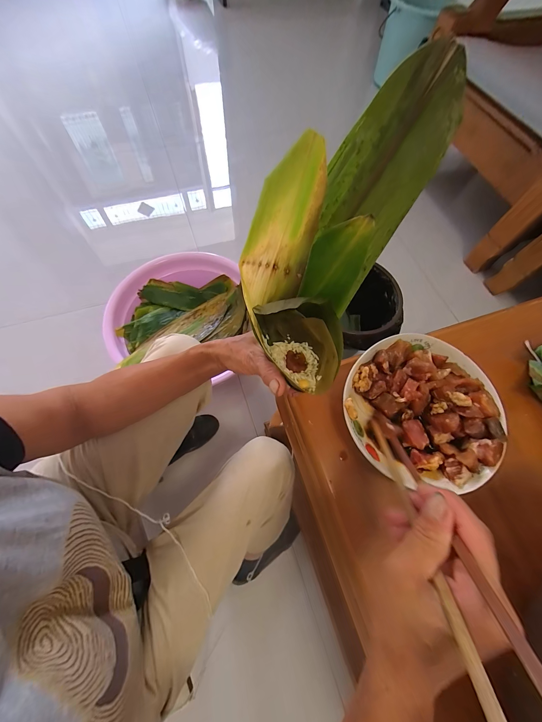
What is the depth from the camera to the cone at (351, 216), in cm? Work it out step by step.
Edge pixels: (454, 39), (285, 379)
Actual size parallel to the image plane: about 29.2 cm
Size in the image = sqrt((454 - 285)^2 + (379 - 39)^2) = 380 px
Focal length: about 260 px
Depth = focal length * actual size / size in the image = 260 * 29.2 / 380 = 20.0 cm
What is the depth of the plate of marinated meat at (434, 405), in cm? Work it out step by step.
Edge pixels: (343, 412), (505, 412)
Actual size parallel to the image plane: about 19.1 cm
Size in the image = 505 - 343 = 162 px
Depth = focal length * actual size / size in the image = 260 * 19.1 / 162 = 30.7 cm
